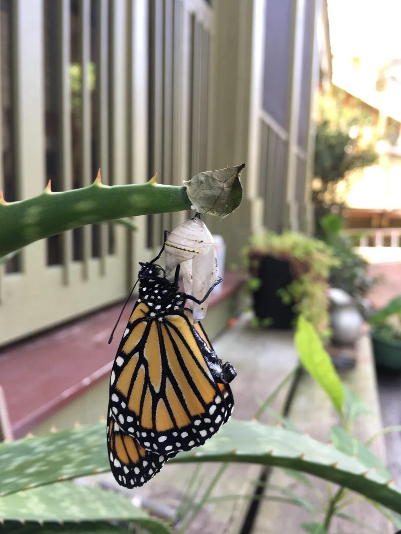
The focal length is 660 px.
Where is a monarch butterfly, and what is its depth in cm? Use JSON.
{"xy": [163, 381], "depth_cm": 18.5}
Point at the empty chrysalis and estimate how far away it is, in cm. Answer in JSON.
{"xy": [192, 260], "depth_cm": 17.4}
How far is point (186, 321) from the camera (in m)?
0.18
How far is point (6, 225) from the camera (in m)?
0.17
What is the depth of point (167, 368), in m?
0.18
